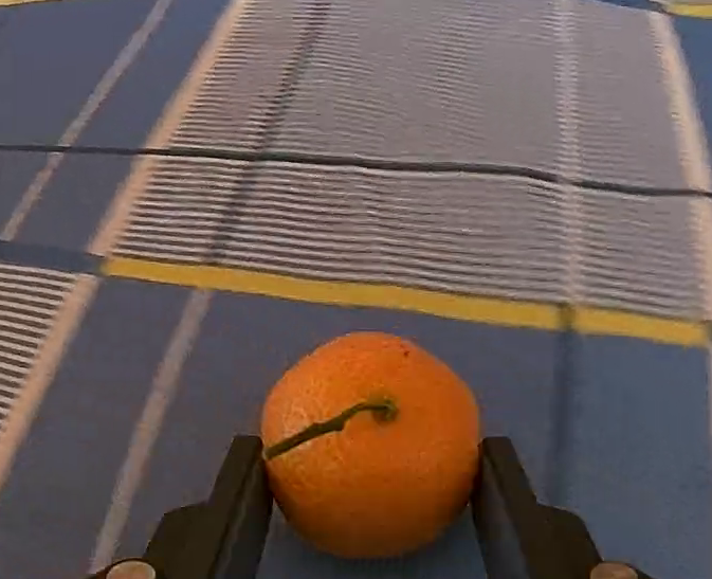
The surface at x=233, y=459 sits 108 mm from the camera.
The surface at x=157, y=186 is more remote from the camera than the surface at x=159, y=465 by 56 mm.
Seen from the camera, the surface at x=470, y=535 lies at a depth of 124 mm.
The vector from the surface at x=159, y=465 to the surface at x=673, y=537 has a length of 114 mm.
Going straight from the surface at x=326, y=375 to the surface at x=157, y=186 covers 111 mm.
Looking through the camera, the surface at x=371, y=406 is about 107 mm away.
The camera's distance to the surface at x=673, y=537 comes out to 118 mm.
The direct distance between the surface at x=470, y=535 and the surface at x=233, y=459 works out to 51 mm.
